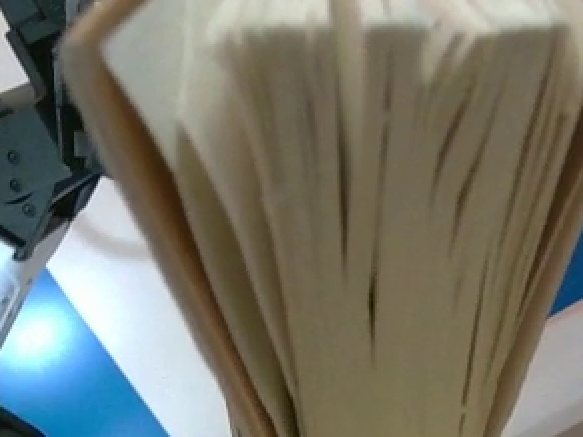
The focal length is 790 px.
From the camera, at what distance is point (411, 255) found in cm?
6.1

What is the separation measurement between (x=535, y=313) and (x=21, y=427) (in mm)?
513

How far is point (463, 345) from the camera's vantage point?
6.5cm

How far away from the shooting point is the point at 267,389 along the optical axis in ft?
0.207

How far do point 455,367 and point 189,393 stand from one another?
2.643 feet

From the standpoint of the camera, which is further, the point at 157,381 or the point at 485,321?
the point at 157,381

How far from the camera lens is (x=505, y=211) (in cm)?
6.3

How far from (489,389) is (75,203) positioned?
1.190 feet

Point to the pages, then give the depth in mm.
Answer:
[371, 221], 60 mm

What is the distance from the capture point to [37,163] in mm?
370

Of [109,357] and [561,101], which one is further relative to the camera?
[109,357]

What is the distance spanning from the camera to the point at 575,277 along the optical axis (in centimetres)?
83.2

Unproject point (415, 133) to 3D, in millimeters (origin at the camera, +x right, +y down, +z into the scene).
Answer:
(9, -6, 59)

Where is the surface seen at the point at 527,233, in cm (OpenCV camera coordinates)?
(1.9, 0.1, 6.3)

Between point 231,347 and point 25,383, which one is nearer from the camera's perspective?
point 231,347

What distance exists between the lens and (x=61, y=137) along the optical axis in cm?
35.8

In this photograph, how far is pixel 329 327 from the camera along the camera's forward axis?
0.202 feet
